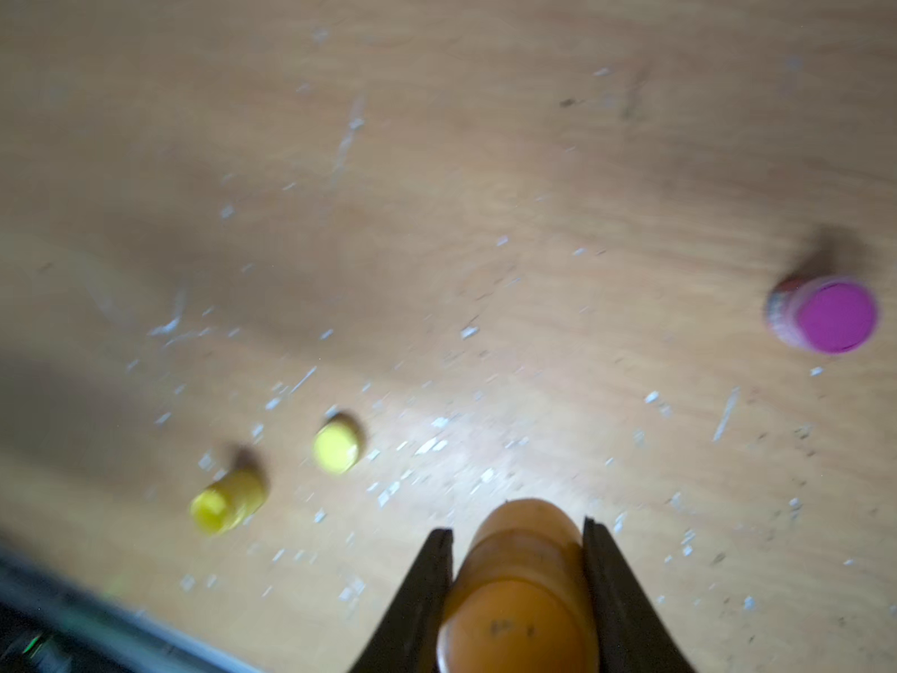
Input: If a background remover erased everything farther away than the nearer of the pink-lidded jar at pixel (x=828, y=314) and the loose yellow lid, would the pink-lidded jar at pixel (x=828, y=314) be erased?
A. no
B. yes
Output: A
Input: Moving your eyes upward from the bottom of the picture, which do you hit first: the pink-lidded jar at pixel (x=828, y=314) or the loose yellow lid?
A. the pink-lidded jar
B. the loose yellow lid
Output: B
Input: To move the yellow jar at pixel (x=229, y=501) farther from the frame's centre, would a left or right pan of the camera help?
A. left
B. right
Output: B
Input: Working right-to-left across the frame, which of the loose yellow lid and the pink-lidded jar at pixel (x=828, y=314) gets handled last, the loose yellow lid or the pink-lidded jar at pixel (x=828, y=314)?
A. the pink-lidded jar
B. the loose yellow lid
Output: B
Input: Keeping the loose yellow lid visible while masking the pink-lidded jar at pixel (x=828, y=314), from which side of the image should a card slide in: left or right?
A. left
B. right
Output: B
Input: Suppose you stand behind the camera facing the same way. Which shoulder, left or right, is the yellow jar at pixel (x=229, y=501) closer to?
A. left
B. right
Output: A
